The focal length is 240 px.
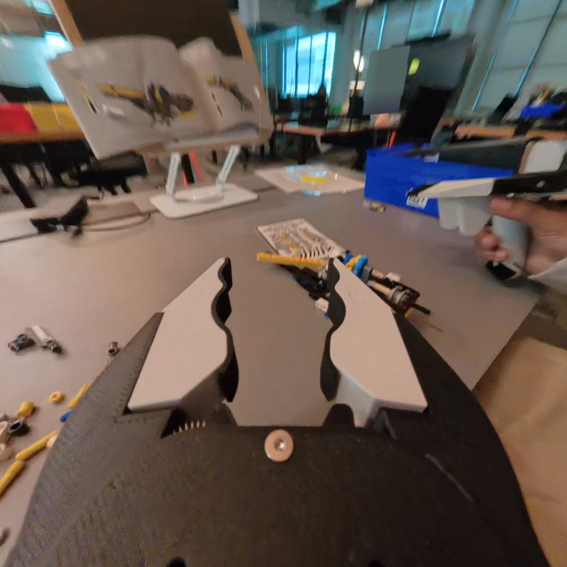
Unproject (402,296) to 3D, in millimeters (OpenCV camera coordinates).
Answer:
(116, 13, 232)

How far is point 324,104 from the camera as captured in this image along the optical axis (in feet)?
7.702

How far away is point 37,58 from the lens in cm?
381.8

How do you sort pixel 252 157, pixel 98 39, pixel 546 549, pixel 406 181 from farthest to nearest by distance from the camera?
pixel 252 157, pixel 406 181, pixel 98 39, pixel 546 549

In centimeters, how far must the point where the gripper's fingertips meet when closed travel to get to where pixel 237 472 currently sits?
11.8

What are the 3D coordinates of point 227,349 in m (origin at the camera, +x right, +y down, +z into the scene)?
(-0.018, 0.021, 0.076)

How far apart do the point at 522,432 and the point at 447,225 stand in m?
0.239

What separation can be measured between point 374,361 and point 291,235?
0.376m

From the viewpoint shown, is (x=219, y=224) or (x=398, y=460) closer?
(x=398, y=460)

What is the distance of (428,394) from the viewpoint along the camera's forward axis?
64 millimetres

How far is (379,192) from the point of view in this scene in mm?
570

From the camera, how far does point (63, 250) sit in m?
0.381

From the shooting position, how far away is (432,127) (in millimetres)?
2231

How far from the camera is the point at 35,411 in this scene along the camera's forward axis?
18.1cm

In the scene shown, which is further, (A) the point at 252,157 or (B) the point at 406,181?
(A) the point at 252,157

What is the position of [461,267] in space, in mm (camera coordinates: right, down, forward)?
(260, -23, 347)

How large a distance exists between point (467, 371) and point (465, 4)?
8014 millimetres

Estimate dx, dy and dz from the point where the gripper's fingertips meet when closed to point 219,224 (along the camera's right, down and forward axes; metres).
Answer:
(-0.127, -0.102, 0.318)

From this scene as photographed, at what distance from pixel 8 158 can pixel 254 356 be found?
184.0cm

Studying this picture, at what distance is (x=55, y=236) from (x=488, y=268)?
2.313ft

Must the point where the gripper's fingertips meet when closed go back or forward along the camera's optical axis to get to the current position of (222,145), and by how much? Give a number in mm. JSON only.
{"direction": "forward", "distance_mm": 314}

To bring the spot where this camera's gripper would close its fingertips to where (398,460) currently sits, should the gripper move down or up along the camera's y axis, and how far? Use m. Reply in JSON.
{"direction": "down", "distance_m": 0.050}

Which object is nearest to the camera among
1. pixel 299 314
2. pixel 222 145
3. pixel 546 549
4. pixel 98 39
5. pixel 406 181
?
pixel 546 549

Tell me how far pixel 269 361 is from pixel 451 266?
1.004 feet

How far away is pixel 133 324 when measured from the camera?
0.834 feet

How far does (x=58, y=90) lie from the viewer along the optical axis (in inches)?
153.77
